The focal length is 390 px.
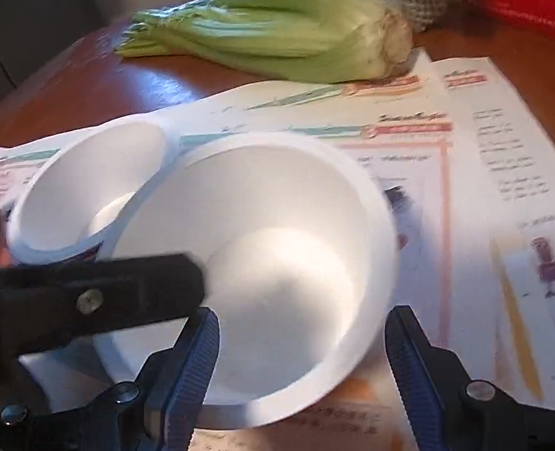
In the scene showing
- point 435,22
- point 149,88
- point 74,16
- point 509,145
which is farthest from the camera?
point 74,16

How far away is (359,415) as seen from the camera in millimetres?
130

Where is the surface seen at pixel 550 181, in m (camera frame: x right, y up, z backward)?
(0.142, 0.022, -0.168)

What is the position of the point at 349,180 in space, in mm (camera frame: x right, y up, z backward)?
(23, 15, -127)

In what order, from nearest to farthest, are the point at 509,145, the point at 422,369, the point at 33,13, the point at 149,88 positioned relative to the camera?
1. the point at 422,369
2. the point at 509,145
3. the point at 149,88
4. the point at 33,13

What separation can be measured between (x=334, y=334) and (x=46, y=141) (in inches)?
15.26

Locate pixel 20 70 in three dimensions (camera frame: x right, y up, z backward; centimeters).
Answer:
(-74.3, 43.3, -88.4)

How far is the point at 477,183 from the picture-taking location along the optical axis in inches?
7.12

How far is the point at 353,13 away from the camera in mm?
227

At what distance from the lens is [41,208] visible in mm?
200

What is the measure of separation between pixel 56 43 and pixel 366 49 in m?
1.201

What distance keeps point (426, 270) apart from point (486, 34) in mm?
247

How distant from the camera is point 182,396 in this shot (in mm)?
78

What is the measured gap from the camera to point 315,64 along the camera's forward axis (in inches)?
10.38

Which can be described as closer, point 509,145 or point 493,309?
point 493,309

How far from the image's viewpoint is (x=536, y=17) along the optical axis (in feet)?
0.811

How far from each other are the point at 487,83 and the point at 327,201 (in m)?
0.180

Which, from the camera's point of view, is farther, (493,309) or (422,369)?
(493,309)

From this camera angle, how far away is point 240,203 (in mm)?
165

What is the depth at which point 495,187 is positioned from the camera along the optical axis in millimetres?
176

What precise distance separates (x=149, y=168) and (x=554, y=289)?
0.219 meters

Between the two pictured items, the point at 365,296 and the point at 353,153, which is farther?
the point at 353,153

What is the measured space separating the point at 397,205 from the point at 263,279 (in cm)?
7.9
